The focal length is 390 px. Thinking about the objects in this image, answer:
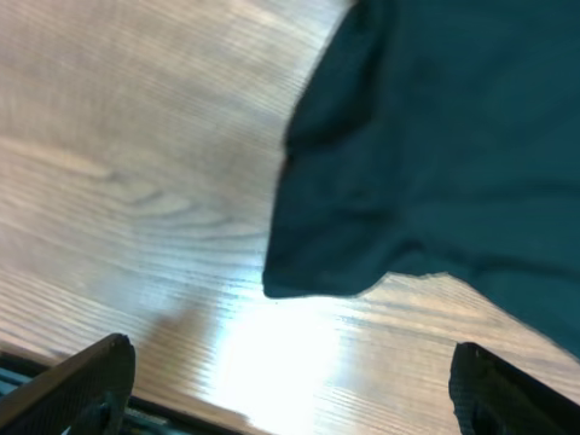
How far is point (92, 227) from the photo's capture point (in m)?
0.334

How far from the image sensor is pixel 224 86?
303 millimetres

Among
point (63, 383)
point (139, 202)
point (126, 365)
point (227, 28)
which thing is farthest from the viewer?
point (139, 202)

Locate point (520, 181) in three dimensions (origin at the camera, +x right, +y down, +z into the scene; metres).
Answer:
(0.190, -0.029, 0.319)

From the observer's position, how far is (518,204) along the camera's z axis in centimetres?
32.4

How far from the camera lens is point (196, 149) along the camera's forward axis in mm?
315

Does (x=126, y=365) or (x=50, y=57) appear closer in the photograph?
(x=126, y=365)

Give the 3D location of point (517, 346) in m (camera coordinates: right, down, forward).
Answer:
(0.212, 0.120, 0.359)

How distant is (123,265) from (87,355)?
0.284 metres

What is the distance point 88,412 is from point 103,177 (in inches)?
10.93

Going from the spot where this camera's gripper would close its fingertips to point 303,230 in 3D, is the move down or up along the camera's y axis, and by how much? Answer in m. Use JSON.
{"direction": "up", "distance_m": 0.023}

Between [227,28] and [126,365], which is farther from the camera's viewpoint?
[227,28]

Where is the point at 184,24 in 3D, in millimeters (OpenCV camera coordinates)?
(-79, -143, 292)

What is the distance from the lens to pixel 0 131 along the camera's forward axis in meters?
0.313

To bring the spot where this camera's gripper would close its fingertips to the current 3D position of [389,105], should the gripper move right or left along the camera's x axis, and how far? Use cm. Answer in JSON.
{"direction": "right", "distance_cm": 7.7}

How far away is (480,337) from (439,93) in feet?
0.730

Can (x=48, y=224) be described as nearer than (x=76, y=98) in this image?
No

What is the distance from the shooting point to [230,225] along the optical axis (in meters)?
0.332

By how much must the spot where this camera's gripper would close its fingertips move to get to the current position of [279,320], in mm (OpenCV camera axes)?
(-10, 59, 260)

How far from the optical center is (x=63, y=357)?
367 mm

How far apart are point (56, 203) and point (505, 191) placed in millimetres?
374

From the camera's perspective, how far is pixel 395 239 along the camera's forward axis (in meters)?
0.333

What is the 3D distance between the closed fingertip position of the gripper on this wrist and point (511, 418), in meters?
0.047

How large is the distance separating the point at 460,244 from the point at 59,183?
340 mm

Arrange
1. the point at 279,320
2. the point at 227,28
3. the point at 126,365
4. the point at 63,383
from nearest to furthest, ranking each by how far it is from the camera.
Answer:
the point at 63,383
the point at 126,365
the point at 227,28
the point at 279,320

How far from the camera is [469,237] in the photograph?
1.088 ft

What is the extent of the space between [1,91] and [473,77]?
0.365 m
